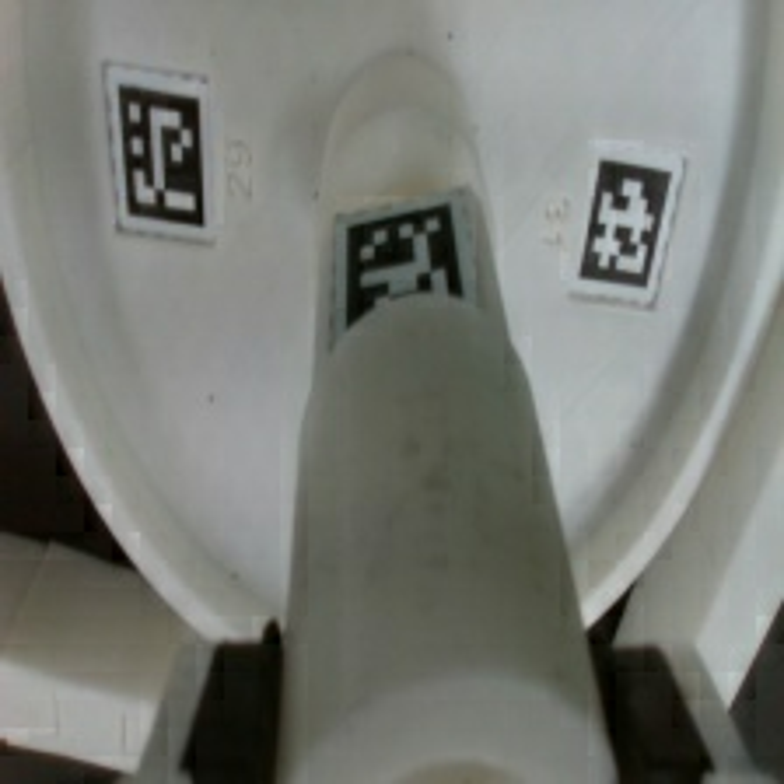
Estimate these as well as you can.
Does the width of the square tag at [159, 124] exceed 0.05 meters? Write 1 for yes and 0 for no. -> 0
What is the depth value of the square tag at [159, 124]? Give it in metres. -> 0.140
